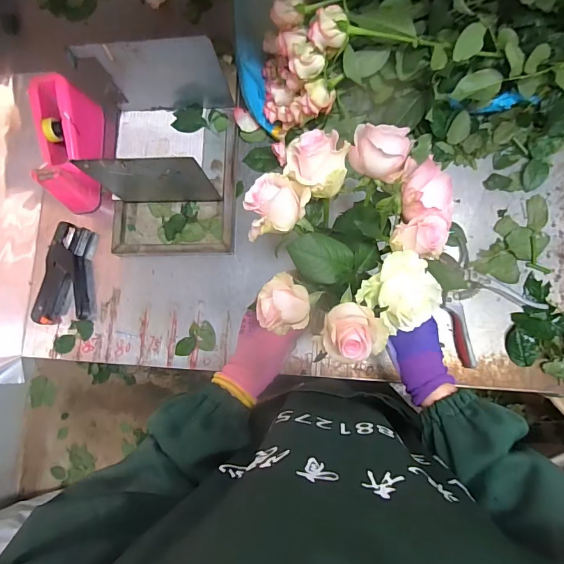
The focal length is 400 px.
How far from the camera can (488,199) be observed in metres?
0.65

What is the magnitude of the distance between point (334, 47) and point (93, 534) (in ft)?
1.94

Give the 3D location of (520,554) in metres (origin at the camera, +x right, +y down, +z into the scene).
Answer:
(0.135, 0.154, 0.226)

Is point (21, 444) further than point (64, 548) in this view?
Yes

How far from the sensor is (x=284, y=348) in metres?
0.46

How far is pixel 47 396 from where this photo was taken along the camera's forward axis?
4.678 feet

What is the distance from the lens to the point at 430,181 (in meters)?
0.40

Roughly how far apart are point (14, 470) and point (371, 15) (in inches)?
64.88

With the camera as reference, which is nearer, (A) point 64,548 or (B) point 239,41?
(A) point 64,548

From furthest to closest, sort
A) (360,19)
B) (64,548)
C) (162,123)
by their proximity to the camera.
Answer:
(162,123)
(360,19)
(64,548)

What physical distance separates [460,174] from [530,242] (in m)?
0.15

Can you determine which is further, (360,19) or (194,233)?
(194,233)

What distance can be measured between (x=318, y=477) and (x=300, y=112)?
1.699 ft

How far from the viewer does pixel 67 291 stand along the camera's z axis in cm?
67.5

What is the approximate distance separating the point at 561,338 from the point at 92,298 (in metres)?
0.75

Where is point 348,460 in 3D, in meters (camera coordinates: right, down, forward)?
(0.049, 0.132, 0.296)

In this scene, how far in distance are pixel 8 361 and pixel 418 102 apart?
80.7 cm

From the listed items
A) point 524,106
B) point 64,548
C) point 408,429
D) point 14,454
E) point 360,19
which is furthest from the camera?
point 14,454

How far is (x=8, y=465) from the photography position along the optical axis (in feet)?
4.40

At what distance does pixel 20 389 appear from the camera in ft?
4.55

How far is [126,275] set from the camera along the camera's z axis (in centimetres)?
68.7

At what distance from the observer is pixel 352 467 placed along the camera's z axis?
28.7cm

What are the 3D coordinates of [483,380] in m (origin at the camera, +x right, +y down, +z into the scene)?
(0.309, 0.150, 0.613)
